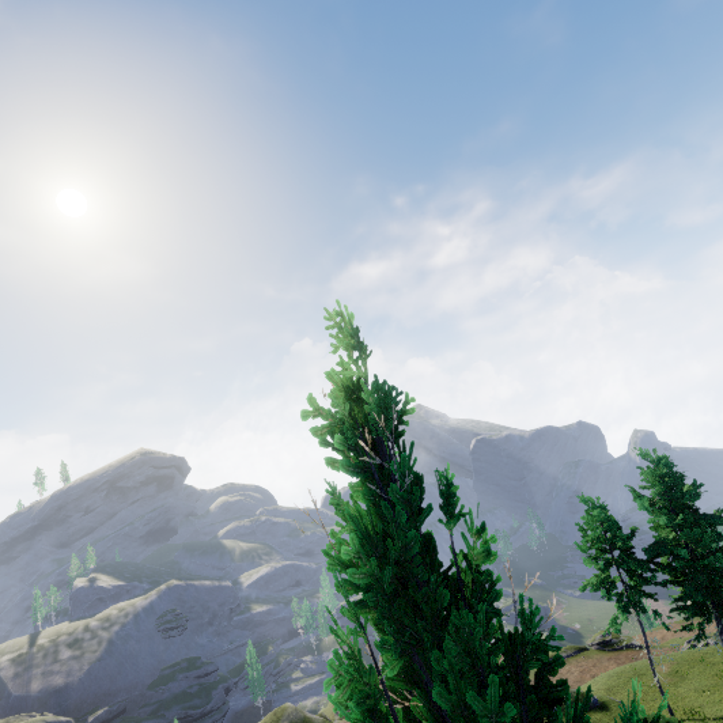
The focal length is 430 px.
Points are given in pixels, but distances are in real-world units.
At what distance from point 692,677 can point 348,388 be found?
39.8 m

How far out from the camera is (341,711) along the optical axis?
2.19 metres

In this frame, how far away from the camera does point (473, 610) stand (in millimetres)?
2441

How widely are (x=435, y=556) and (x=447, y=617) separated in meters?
0.40

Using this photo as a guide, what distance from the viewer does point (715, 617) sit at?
24116mm

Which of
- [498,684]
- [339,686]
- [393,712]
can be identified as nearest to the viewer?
[498,684]

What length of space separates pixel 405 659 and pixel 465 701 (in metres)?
0.45

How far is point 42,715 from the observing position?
2940 inches

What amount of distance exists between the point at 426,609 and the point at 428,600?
0.23ft

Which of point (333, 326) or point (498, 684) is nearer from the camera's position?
point (498, 684)

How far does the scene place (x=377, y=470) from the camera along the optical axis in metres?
2.68

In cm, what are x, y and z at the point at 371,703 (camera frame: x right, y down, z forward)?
(5, 173, 212)

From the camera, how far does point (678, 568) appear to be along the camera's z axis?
2475 cm

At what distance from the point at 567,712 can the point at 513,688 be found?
0.49 metres

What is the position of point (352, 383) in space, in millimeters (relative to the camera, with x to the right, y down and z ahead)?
(-67, 180, 3045)

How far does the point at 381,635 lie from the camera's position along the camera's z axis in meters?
2.65

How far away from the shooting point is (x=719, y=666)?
29.0 m

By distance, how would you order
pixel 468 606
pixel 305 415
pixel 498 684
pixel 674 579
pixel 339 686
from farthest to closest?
pixel 674 579 > pixel 305 415 > pixel 468 606 > pixel 339 686 > pixel 498 684

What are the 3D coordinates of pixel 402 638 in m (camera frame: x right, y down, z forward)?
(0.22, 1.49, 2.27)

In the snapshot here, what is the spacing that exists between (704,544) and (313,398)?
30.3 meters

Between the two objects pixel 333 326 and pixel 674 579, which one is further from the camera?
pixel 674 579

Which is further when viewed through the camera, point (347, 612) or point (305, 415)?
point (305, 415)

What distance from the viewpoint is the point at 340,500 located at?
258cm
